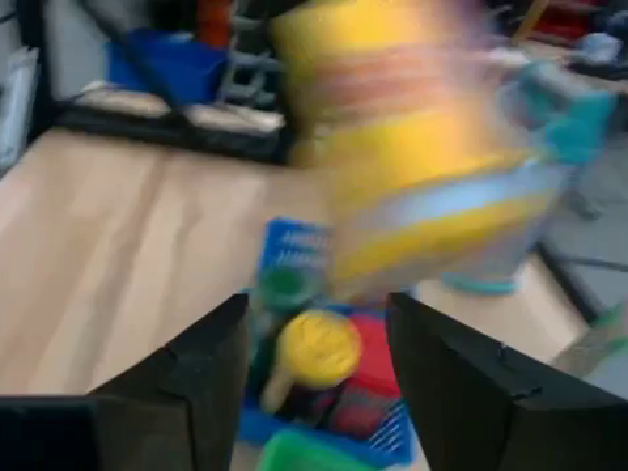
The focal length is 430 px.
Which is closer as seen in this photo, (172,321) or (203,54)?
(172,321)

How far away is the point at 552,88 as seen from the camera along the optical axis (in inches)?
18.33

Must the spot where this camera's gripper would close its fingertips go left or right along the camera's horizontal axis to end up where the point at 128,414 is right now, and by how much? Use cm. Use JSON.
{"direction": "left", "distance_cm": 1.8}

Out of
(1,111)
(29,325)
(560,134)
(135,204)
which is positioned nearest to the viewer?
(29,325)

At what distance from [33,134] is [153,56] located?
1.838 m

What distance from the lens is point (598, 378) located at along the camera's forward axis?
1.189 ft

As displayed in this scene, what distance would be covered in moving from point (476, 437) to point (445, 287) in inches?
18.89

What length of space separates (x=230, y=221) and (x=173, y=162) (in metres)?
0.146

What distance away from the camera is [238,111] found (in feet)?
2.443

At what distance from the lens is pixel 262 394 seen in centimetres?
32.0

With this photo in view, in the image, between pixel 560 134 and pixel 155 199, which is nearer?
pixel 560 134

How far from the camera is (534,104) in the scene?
1.599ft

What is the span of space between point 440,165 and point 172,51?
7.848 ft

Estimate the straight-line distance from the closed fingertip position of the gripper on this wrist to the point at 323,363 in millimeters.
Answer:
162

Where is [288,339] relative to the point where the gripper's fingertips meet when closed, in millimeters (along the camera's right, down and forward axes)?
(-18, 47, 163)

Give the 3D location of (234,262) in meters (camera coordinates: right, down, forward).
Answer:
(-0.089, 0.030, 0.465)

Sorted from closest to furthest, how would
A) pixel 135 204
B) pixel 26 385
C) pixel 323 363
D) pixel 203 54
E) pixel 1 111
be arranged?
pixel 323 363
pixel 26 385
pixel 135 204
pixel 1 111
pixel 203 54

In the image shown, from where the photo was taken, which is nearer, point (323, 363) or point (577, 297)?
point (323, 363)

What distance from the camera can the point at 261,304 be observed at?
305 mm

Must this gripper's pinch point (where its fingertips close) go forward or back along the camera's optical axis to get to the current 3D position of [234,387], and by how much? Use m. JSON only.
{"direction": "back", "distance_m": 0.027}

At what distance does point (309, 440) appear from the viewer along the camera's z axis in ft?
0.891

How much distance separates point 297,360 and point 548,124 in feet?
1.196

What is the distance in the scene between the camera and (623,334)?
366 millimetres

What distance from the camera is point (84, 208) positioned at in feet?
1.529

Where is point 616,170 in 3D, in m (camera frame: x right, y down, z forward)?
(2.378, -0.510, 3.550)

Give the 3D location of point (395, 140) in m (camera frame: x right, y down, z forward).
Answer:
(0.021, -0.025, 0.113)

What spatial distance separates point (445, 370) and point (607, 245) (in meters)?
2.982
